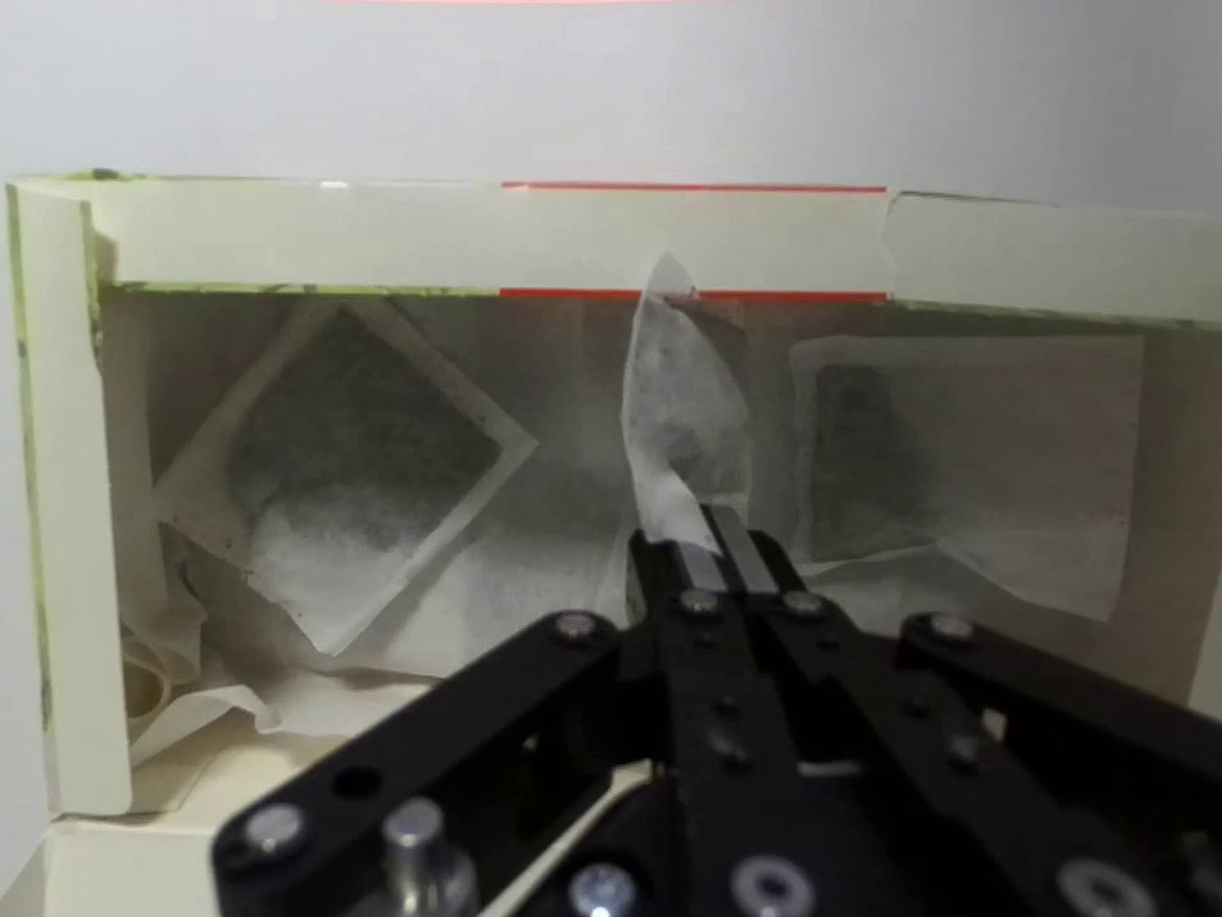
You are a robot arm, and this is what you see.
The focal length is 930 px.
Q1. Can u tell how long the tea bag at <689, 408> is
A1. about 50mm

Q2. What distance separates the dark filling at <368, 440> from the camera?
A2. about 222mm

